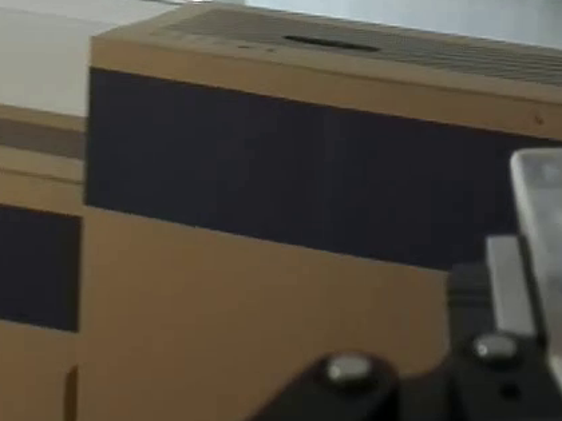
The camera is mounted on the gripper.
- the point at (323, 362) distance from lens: 121 millimetres
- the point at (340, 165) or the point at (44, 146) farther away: the point at (44, 146)
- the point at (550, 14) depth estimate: 2271 millimetres
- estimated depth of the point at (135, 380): 1032 millimetres
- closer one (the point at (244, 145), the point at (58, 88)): the point at (244, 145)
